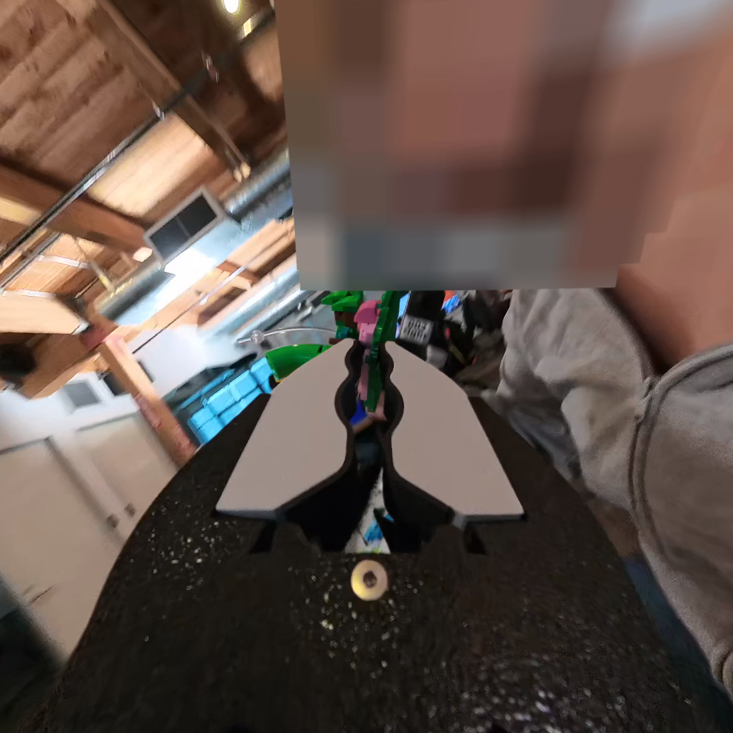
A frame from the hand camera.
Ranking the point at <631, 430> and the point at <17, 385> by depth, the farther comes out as the point at <17, 385>.
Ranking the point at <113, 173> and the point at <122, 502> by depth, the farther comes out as the point at <122, 502>.
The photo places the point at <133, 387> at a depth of 3.52 metres.
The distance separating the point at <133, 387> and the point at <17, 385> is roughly 1.34 metres.
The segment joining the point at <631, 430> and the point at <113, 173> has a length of 3.60 metres.
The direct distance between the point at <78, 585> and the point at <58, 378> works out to 2.26 metres.
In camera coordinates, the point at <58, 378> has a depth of 3.60 metres.
